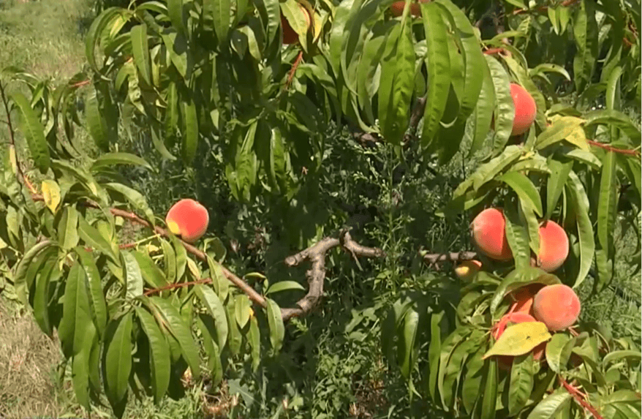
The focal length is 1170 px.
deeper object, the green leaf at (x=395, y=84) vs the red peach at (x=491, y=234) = red peach
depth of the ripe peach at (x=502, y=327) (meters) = 1.6
